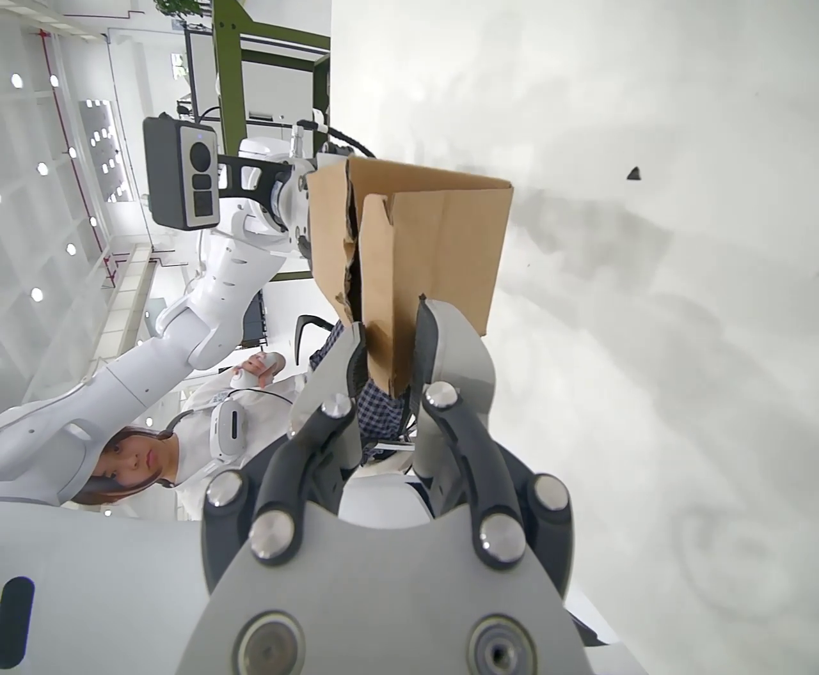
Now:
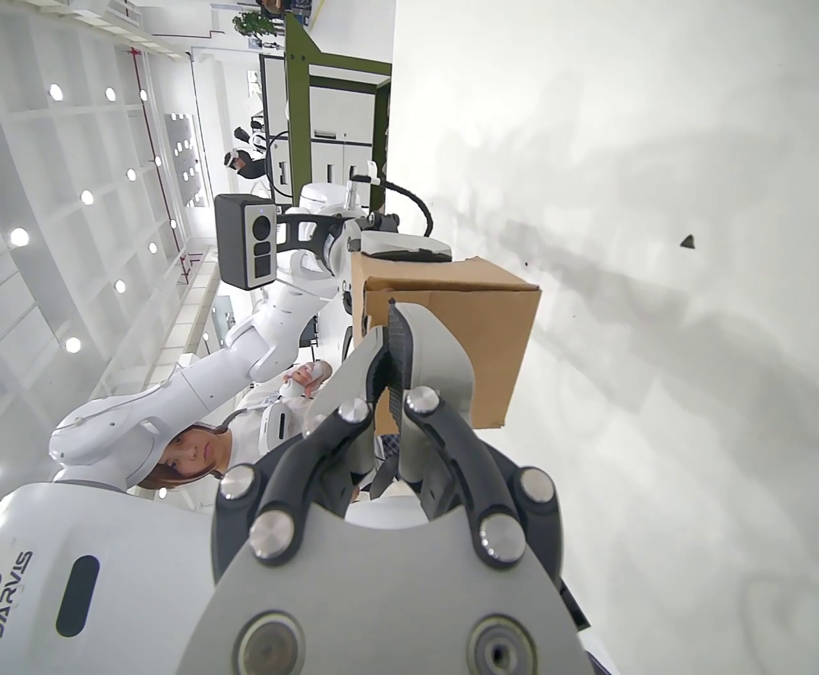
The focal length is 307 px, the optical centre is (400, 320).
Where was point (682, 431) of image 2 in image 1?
[639, 356]
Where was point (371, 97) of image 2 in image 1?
[309, 75]
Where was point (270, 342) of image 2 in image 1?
[211, 323]
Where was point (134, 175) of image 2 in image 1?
[46, 169]
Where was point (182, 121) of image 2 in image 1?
[99, 108]
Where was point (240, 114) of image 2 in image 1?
[164, 99]
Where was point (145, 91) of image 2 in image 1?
[56, 76]
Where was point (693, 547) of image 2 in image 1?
[659, 468]
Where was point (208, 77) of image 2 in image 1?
[128, 60]
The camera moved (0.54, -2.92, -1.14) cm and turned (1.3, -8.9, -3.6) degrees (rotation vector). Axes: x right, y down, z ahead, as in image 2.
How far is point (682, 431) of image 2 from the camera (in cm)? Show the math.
Same point in image 1: (639, 356)
Lens distortion: too large to triangulate
Depth ≈ 16.6 cm
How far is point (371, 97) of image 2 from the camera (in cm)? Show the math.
Same point in image 1: (309, 75)
Lens distortion: too large to triangulate
Depth ≈ 94.7 cm
